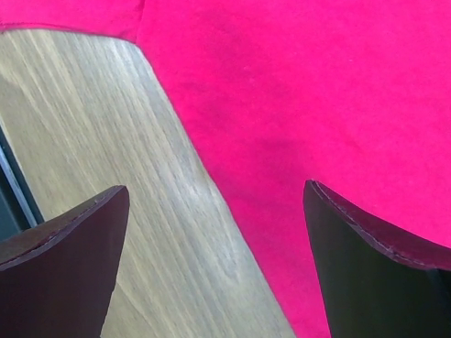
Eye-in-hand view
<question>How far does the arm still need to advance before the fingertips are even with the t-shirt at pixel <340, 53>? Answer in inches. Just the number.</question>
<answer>3.5</answer>
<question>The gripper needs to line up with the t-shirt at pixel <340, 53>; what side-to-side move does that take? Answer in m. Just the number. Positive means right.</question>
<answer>+0.070</answer>
